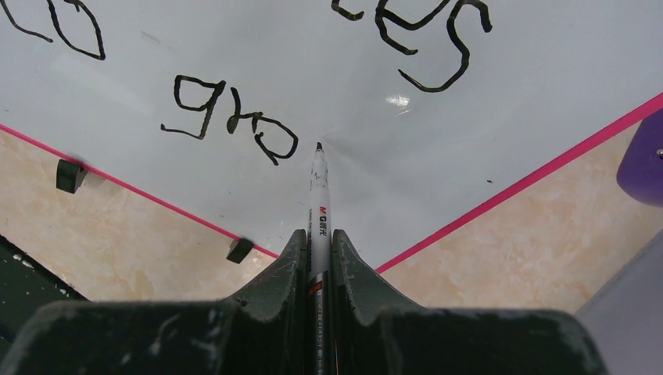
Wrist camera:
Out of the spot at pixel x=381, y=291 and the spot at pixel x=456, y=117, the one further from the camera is the spot at pixel x=456, y=117.
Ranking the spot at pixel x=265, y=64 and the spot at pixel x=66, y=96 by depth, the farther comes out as the spot at pixel x=66, y=96.
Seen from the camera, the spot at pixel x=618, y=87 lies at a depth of 13.1 centimeters.
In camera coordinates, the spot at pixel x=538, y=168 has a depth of 16.6 centimeters.
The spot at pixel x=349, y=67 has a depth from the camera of 15.0 centimeters.
